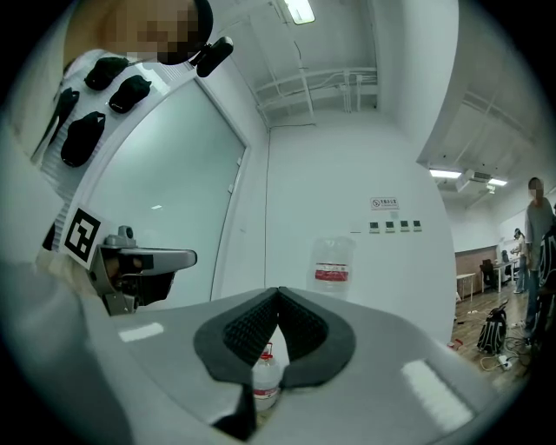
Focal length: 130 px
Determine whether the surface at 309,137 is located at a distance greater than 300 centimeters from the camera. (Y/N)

N

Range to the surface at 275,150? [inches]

65.8

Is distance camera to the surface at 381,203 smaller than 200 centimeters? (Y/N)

Y

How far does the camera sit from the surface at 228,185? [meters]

1.193

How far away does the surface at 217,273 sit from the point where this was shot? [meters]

0.966

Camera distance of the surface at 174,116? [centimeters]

64.6

